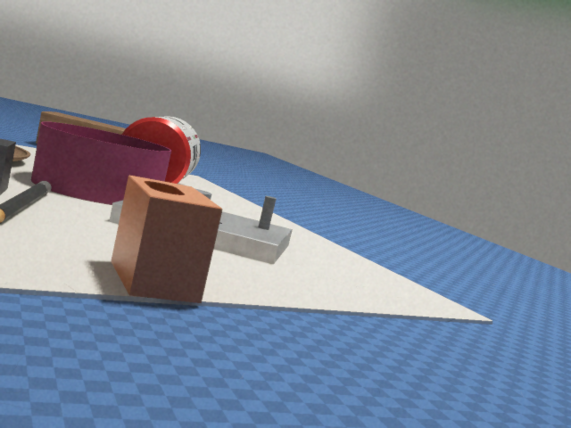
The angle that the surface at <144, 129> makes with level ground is 90°.
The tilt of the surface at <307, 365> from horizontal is 0°.
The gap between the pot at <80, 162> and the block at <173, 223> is 7.1 in.
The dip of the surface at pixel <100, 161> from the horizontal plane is 89°.
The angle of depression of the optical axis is 8°.
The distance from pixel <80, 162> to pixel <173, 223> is 9.8 in.
